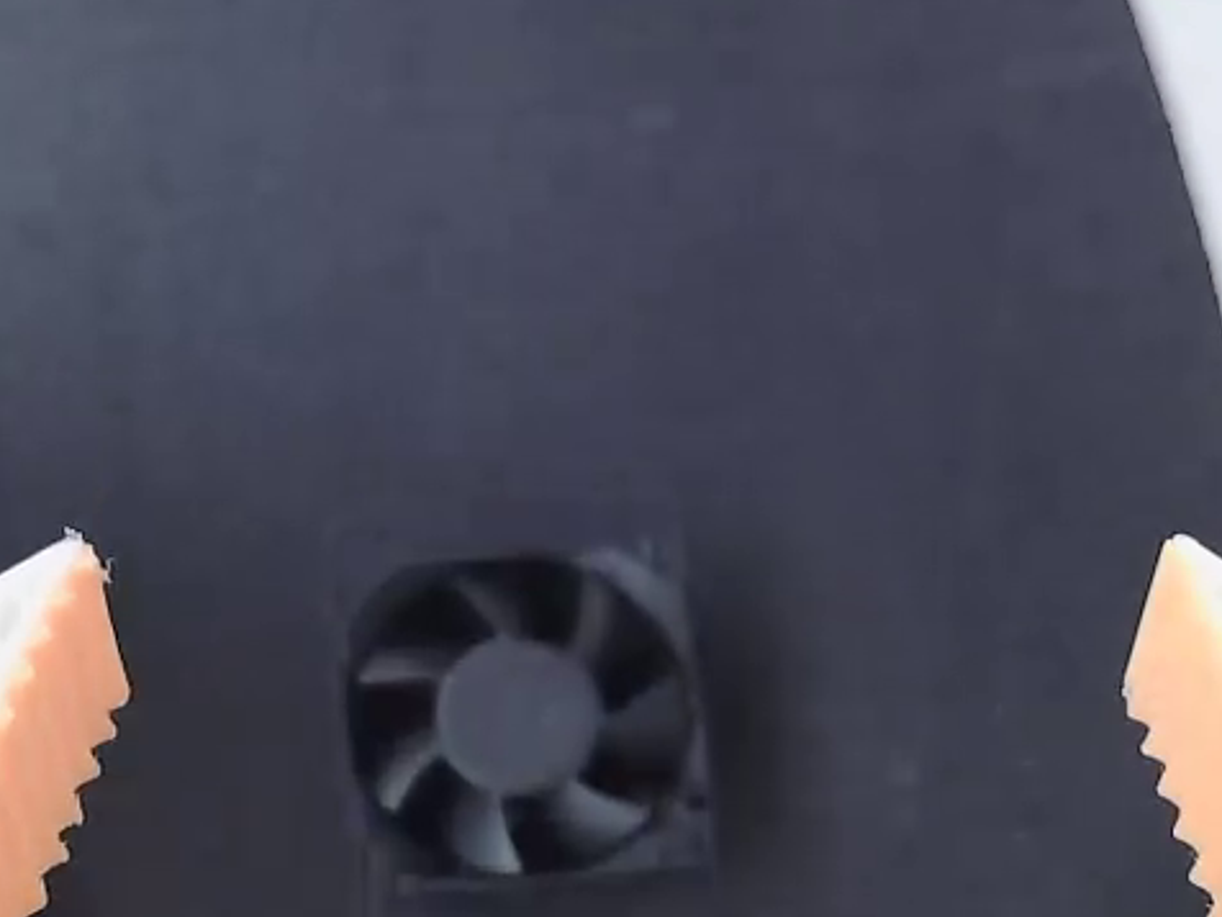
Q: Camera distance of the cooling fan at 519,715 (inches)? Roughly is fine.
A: Around 14in.
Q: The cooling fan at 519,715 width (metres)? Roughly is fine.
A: Roughly 0.09m.
